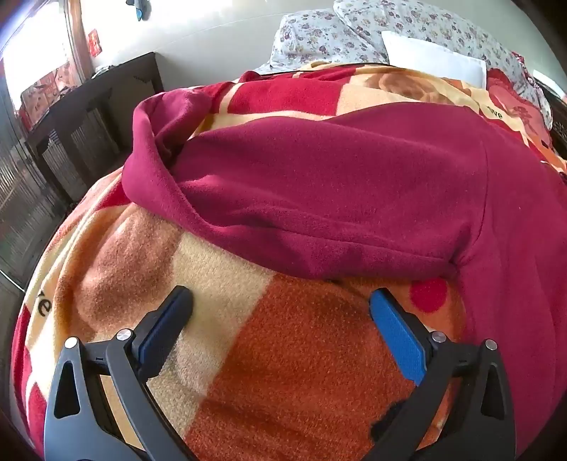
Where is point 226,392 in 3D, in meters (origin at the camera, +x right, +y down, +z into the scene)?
(-0.024, 0.071, 0.076)

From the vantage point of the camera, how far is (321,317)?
9.6 centimetres

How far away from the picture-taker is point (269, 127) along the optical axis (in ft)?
0.454

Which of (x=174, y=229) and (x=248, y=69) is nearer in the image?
(x=174, y=229)

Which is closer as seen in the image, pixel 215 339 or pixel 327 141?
pixel 215 339

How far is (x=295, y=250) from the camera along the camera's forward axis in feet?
0.323

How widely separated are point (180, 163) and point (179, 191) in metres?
0.070

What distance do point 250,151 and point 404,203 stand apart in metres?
0.101

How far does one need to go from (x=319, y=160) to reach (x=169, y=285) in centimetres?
11.2

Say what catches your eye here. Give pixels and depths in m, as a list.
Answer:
- maroon fleece garment (336, 187): 0.121 m
- cuff (149, 134): 0.114 m

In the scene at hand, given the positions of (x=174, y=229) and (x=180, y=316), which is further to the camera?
(x=174, y=229)

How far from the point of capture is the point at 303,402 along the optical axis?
0.238 ft

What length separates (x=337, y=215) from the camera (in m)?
0.112

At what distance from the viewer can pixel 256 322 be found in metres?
0.095

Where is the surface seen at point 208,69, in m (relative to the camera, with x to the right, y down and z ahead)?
(-0.447, -1.004, 1.023)

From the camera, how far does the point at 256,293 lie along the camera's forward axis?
0.335ft

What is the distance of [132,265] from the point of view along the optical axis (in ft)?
0.353

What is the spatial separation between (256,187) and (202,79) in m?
1.441
